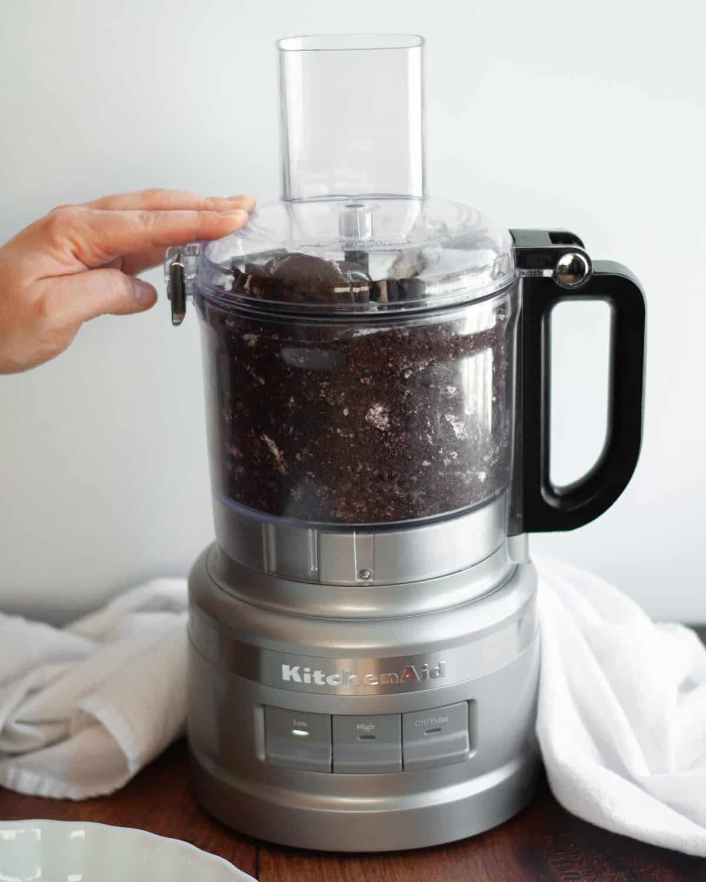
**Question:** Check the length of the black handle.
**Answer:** It's about 137 millimetres long.

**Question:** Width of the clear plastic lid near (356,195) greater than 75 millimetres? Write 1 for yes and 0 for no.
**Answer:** 1

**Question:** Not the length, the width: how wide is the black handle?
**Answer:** Close to 62 millimetres.

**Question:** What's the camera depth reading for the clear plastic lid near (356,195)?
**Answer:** About 841 millimetres from the camera.

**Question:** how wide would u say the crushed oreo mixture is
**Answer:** Approximately 144 millimetres.

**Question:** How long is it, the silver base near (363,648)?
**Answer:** Best guess, 169 millimetres.

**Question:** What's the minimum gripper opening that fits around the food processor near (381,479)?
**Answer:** Probably around 201 millimetres.

